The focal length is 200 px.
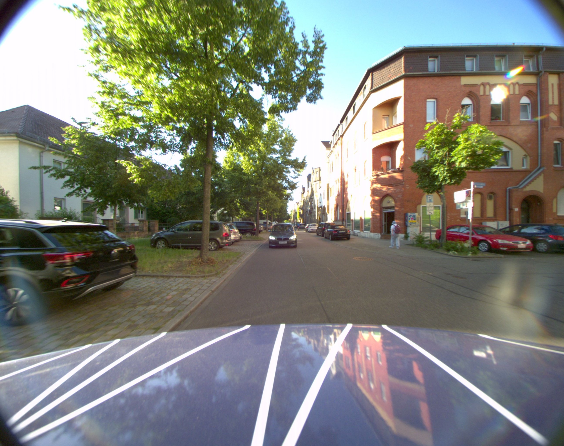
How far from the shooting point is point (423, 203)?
15755 millimetres

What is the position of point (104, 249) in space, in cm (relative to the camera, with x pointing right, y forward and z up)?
(-344, 382, -48)

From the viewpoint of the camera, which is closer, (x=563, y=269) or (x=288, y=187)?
(x=563, y=269)

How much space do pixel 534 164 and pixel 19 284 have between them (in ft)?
89.8

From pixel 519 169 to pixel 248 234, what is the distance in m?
23.6

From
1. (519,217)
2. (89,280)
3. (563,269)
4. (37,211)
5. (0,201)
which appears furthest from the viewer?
(519,217)

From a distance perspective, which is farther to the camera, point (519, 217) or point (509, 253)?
point (519, 217)

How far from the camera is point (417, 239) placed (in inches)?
498

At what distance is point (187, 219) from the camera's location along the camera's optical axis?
79.1 ft

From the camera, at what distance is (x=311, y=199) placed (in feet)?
179

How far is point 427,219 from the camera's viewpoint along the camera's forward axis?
627 inches

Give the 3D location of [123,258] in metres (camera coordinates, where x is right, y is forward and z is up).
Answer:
(-3.24, 4.03, -0.68)

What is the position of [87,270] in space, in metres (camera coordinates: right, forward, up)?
(-3.08, 3.12, -0.71)

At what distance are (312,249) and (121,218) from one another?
1950cm

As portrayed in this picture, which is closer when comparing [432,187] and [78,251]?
[78,251]

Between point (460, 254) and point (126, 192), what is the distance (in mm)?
16550

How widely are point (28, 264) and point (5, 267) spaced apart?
216 millimetres

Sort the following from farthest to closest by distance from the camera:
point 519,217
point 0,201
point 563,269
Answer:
point 519,217, point 0,201, point 563,269

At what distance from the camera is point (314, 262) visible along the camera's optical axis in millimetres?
8315

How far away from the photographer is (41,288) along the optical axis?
286 cm

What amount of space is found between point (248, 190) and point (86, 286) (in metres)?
14.3

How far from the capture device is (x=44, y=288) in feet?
9.42

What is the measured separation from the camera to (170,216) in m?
22.4
